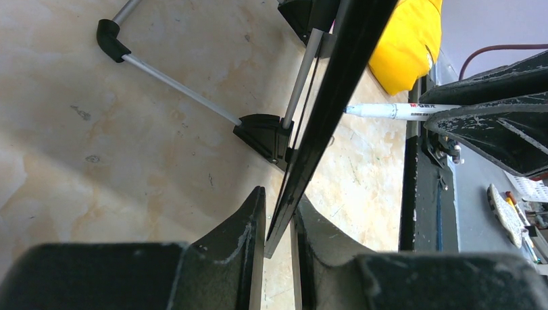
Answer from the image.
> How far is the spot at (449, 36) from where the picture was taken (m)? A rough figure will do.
around 0.68 m
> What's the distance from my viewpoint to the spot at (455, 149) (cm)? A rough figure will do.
around 51 cm
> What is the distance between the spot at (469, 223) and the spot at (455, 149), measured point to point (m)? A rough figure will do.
around 0.13 m
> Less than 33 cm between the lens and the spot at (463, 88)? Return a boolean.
true
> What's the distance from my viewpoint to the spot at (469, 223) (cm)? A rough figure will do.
around 48 cm
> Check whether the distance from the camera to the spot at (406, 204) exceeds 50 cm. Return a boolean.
false
